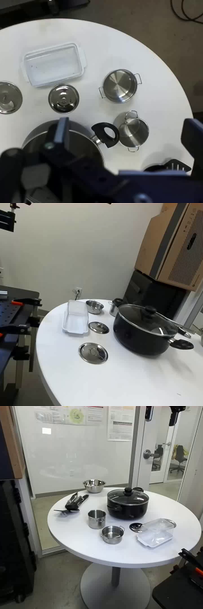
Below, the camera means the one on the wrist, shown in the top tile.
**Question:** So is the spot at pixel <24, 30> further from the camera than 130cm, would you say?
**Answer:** No.

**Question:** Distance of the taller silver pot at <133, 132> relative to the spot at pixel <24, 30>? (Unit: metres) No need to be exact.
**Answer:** 0.43

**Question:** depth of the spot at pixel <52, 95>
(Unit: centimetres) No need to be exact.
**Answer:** 62

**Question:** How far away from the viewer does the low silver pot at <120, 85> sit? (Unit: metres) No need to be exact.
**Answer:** 0.61

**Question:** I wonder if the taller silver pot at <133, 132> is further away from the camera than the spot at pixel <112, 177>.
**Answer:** Yes.

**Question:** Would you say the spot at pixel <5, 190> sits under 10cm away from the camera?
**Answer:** Yes.

